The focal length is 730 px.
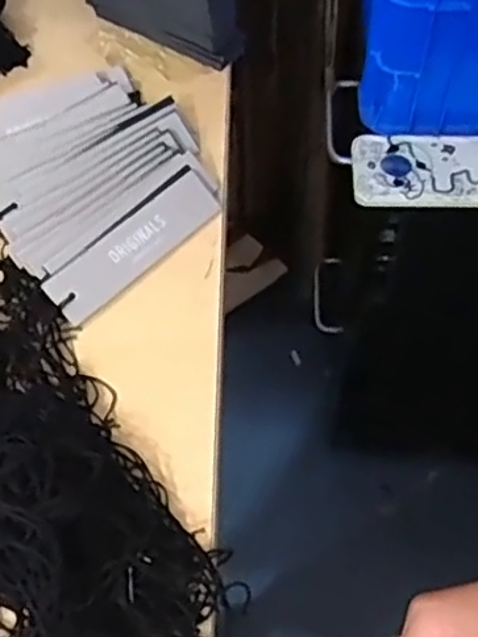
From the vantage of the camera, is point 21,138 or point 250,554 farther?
point 250,554

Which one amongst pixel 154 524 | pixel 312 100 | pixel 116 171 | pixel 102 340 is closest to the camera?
pixel 154 524

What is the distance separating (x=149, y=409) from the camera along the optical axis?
413 mm

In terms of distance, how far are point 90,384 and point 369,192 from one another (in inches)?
12.69

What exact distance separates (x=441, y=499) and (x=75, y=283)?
0.798 meters

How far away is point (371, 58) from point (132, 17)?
0.706ft

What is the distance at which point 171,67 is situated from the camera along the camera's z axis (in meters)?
0.568

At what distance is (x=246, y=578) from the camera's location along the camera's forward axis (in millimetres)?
1057

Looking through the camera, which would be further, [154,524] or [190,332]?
[190,332]

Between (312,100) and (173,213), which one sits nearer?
(173,213)

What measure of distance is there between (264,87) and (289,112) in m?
0.051

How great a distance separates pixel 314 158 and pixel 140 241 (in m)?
0.656

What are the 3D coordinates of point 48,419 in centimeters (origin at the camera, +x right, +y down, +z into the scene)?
(-9.9, 5.2, 38.3)

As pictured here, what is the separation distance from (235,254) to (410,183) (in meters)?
0.616

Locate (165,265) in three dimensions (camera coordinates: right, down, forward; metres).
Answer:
(-0.046, -0.034, 0.464)

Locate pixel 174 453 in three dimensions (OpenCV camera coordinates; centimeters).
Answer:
(-3.5, 7.3, 39.7)

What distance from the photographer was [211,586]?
357 mm

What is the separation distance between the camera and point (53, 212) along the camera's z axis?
0.470m

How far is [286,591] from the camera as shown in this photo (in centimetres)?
99.1

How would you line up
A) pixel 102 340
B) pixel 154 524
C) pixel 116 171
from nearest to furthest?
pixel 154 524 < pixel 102 340 < pixel 116 171

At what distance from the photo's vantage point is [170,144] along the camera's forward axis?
50.2 centimetres

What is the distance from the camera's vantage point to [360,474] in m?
1.081

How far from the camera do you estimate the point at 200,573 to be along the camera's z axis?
0.358 metres
